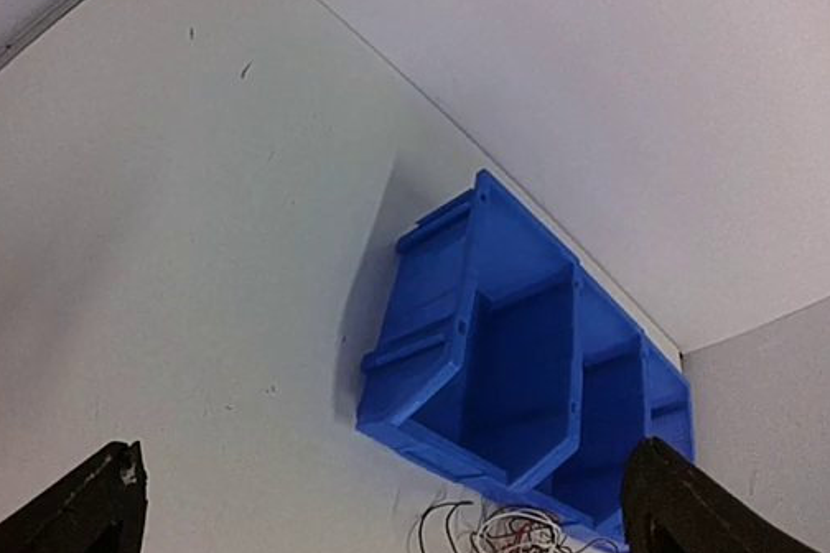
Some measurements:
| the blue bin at <516, 384> along-axis offset from fingertips (mm) | 311 |
| fingertip-to-blue bin at <516, 384> lateral offset (mm) | 123 to the right |
